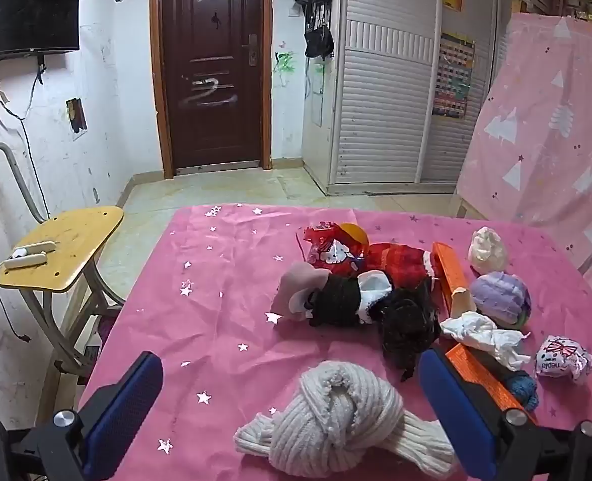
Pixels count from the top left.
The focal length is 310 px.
> Which has more distance from the camera: the spot at (332, 427) or the spot at (292, 132)?
spot at (292, 132)
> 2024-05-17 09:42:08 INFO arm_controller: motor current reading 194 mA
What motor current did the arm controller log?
194 mA
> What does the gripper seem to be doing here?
It seems to be about to pick up or sort items from a cluttered pile, perhaps starting with the cream bundle between its fingers.
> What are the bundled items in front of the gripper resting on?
They are resting on a pink surface with a pattern of white stars.
> Please tell me the depth of the spot at (193, 97) as seen from the camera. Report lengths in mm. Number only.
2146
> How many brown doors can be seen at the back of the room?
There is one brown door.
